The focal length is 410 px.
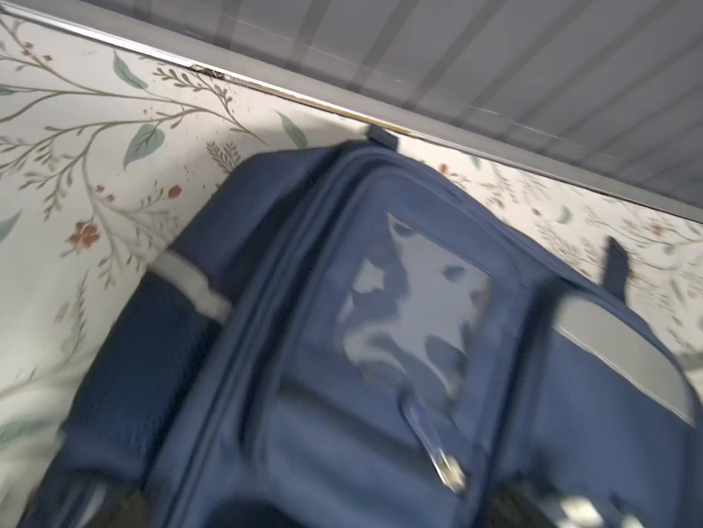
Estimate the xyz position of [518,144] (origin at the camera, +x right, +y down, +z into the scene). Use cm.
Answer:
(17.0, -11.4, 44.5)

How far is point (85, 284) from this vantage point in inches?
7.58

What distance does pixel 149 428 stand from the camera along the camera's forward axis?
0.509 ft

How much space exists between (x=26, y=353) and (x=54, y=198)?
0.243 ft

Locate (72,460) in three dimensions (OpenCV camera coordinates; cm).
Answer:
(-10.5, 6.9, 14.4)

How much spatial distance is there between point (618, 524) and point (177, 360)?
0.247m

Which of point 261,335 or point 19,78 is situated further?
point 19,78

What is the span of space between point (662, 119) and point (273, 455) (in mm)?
471

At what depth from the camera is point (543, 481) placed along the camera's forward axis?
0.224 m

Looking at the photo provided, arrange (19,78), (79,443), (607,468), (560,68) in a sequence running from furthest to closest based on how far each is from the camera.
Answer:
(560,68) > (607,468) > (19,78) > (79,443)

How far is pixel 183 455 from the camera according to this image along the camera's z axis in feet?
0.505

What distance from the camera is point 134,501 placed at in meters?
0.085

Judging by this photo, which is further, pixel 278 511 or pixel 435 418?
pixel 435 418

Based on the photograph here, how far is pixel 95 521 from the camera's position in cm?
7.5

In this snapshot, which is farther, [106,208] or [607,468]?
[607,468]

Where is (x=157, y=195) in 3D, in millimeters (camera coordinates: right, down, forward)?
(-111, -36, 225)

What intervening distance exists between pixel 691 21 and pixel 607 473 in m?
0.310

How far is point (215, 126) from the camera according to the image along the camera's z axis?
25.8cm

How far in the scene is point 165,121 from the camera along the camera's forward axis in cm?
24.2

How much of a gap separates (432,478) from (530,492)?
0.187ft

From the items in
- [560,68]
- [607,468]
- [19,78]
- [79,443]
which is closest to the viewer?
[79,443]

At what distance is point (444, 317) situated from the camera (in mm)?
226

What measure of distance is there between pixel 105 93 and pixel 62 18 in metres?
0.057
